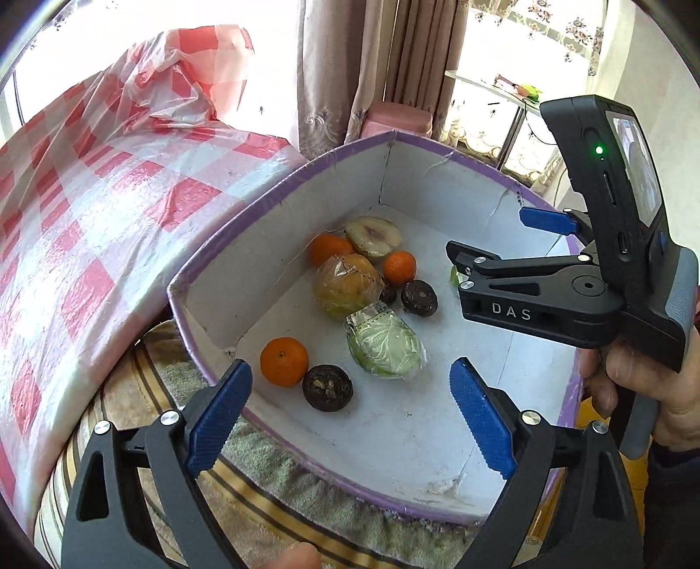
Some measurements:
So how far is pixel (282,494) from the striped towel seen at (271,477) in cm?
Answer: 1.1 centimetres.
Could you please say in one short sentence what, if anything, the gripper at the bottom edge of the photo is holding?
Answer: The gripper at the bottom edge is not holding anything.
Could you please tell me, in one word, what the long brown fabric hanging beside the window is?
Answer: Curtain
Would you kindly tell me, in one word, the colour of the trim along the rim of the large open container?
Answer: Purple
